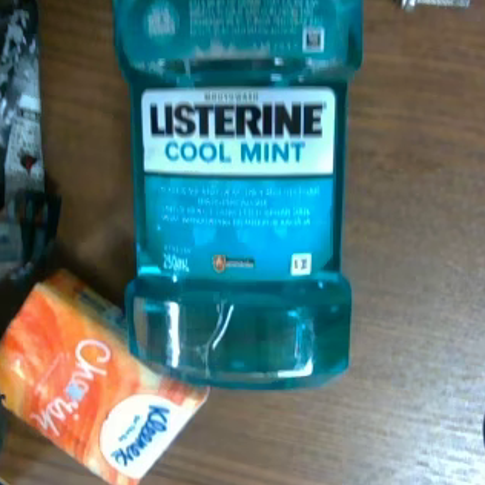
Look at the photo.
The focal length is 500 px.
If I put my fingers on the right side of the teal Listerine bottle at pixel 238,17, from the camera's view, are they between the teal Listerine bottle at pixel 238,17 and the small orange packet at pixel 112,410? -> no
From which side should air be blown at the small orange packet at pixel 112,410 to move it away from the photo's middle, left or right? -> right
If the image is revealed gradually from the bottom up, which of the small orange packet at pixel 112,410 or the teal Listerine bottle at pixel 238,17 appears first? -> the small orange packet
